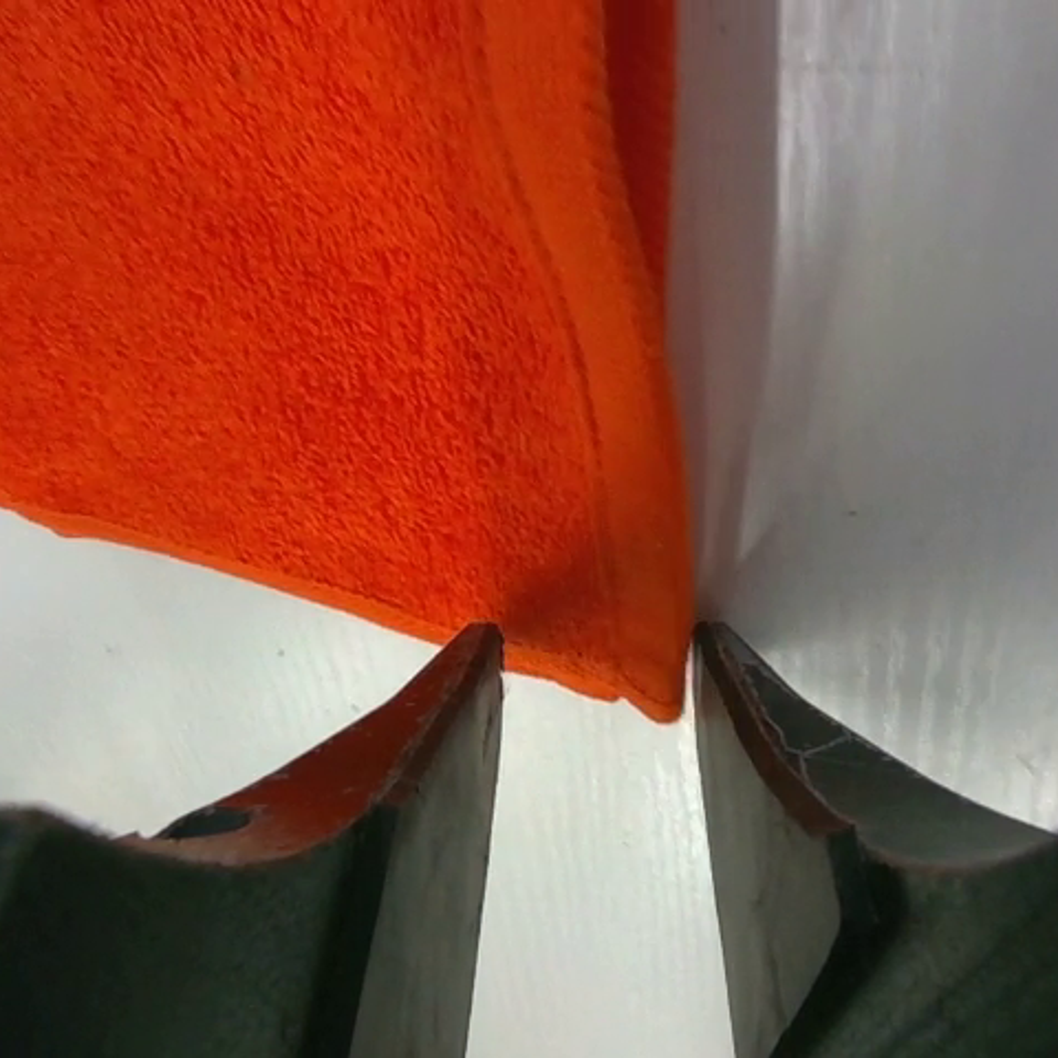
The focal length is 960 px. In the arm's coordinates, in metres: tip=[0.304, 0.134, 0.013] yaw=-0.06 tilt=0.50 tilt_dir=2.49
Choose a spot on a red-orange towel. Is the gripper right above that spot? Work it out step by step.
Red-orange towel: pixel (179, 270)
Where the gripper would land: (608, 620)
Error right in the image ≈ -0.077 m
Error up in the image ≈ 0.046 m
Image right, in the arm's axes = (cos(yaw), sin(yaw)) = (cos(-0.06), sin(-0.06)) = (0.998, -0.060)
Image up, in the arm's axes = (-sin(yaw), cos(yaw)) = (0.060, 0.998)
Move = error right × image right + error up × image up = -0.077 × (0.998, -0.060) + 0.046 × (0.060, 0.998) = (-0.074, 0.051) m
New position = tip + move = (0.304, 0.134) + (-0.074, 0.051) = (0.230, 0.185) m
Distance to move = √((-0.074)² + 0.051²) = 0.090 m
Lined up (within 0.02 m)? 0.090 ≥ 0.02, so no
